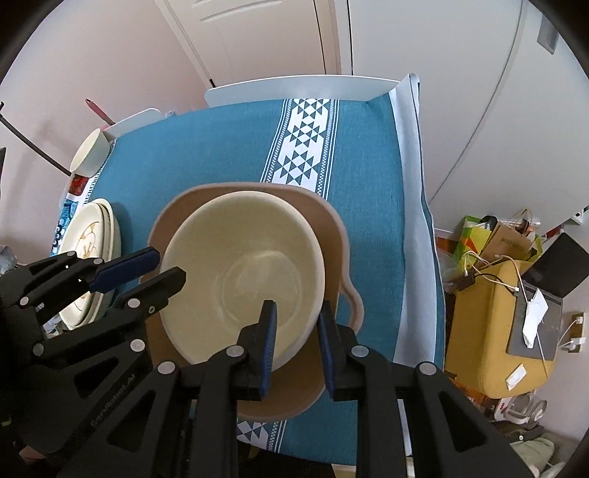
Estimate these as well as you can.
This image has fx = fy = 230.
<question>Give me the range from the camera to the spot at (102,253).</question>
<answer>21.1 cm.</answer>
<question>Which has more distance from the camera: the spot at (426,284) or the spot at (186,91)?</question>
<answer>The spot at (186,91).</answer>
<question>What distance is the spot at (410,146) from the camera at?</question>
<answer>17.4 cm.</answer>
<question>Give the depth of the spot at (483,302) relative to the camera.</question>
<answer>50.6 cm.</answer>
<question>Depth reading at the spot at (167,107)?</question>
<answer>99.9 cm.</answer>
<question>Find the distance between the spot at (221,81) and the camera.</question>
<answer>120.7 cm.</answer>
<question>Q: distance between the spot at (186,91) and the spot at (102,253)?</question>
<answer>145.5 cm.</answer>
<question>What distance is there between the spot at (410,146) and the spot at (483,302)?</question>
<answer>64.1 cm.</answer>
